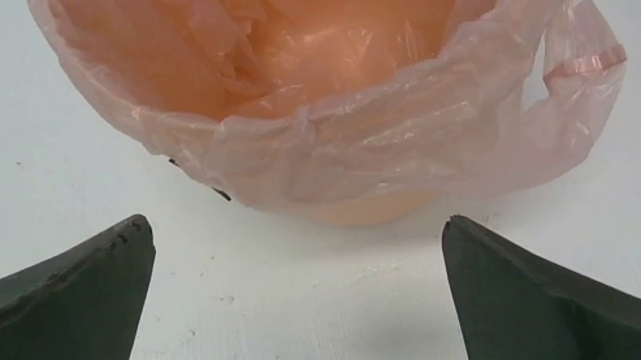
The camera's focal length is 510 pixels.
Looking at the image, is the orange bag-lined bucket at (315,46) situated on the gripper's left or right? right
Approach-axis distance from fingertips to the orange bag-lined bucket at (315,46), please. 0.29 meters
